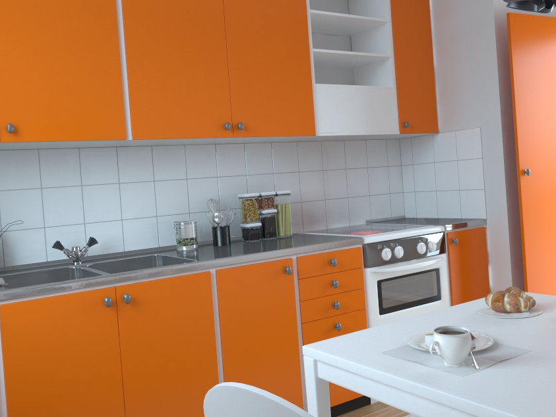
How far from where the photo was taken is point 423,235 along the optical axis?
3.21m

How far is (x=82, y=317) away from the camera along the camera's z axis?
220 cm

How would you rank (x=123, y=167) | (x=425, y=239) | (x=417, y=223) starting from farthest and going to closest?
(x=417, y=223), (x=425, y=239), (x=123, y=167)

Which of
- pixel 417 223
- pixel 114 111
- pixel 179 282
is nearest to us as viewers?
pixel 179 282

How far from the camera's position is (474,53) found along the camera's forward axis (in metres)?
3.47

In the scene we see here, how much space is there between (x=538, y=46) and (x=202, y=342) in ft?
8.27

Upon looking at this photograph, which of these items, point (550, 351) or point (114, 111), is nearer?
point (550, 351)

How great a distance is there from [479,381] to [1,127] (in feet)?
6.67

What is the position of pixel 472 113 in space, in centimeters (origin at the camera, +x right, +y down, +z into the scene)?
(118, -58, 352)

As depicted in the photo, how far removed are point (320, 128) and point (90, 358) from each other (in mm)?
1709

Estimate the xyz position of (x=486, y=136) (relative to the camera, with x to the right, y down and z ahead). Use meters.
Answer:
(1.24, -0.42, 3.46)

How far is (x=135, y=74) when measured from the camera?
104 inches

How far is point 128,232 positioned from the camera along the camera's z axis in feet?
9.82

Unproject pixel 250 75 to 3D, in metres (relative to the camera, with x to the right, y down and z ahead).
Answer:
(-0.14, -0.68, 2.97)

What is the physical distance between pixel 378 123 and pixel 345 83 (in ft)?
1.55

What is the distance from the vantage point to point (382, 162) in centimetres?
396

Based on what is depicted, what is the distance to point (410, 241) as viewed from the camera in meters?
3.15

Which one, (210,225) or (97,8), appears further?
(210,225)

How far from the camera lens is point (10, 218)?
2.69m

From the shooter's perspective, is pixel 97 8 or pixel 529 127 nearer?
pixel 97 8

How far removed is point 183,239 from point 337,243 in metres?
0.77

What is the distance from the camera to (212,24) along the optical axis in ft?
9.36

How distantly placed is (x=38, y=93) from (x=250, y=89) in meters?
1.03
